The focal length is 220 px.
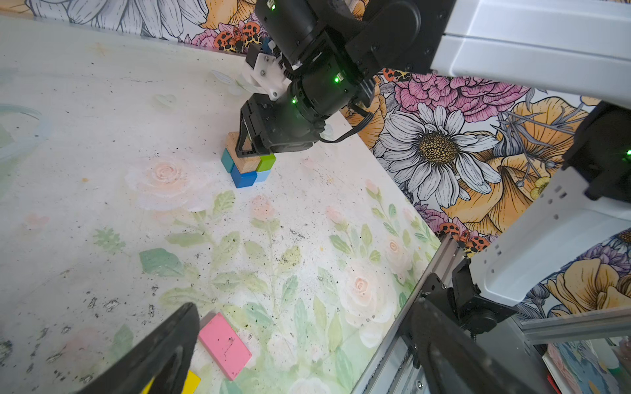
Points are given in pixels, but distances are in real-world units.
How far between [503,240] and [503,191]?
1.174ft

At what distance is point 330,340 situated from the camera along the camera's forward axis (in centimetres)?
32.4

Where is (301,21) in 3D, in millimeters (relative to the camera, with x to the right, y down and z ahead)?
(-5, -145, 205)

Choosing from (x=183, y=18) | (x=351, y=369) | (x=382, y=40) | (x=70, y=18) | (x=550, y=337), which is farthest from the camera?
(x=550, y=337)

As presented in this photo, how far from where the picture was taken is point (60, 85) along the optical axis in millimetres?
326

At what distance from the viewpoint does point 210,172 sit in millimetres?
373

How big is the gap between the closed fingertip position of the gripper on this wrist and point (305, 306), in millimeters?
264

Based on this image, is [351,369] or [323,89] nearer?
[323,89]

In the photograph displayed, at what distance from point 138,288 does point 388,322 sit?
38.0cm

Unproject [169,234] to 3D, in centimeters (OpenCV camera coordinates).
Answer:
(-18.2, 5.6, 29.2)

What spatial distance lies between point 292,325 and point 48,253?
28.2cm

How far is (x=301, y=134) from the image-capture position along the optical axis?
28.5 cm

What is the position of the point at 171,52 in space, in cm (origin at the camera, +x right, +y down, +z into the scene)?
(-29.8, -28.0, 48.6)

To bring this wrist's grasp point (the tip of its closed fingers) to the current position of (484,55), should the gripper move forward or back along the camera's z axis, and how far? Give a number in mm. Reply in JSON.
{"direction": "forward", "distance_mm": 83}

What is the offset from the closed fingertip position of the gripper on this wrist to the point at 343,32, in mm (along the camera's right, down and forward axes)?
(33, -184, 106)

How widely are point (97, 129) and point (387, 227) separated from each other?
567 millimetres

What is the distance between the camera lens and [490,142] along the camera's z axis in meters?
0.57

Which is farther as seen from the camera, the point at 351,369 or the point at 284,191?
the point at 284,191

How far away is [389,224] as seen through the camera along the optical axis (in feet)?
1.81

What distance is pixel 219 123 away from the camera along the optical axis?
1.457 feet

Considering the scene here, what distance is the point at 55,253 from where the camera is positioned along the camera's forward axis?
22.9 centimetres

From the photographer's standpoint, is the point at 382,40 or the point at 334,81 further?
the point at 334,81

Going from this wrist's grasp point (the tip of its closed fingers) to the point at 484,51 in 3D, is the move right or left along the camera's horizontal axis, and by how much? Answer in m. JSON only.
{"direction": "right", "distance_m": 0.141}

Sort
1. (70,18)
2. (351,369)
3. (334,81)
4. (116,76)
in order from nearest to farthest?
(334,81)
(351,369)
(116,76)
(70,18)

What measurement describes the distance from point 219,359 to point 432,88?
737mm

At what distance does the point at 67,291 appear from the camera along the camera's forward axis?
21.9 centimetres

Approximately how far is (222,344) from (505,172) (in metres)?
0.70
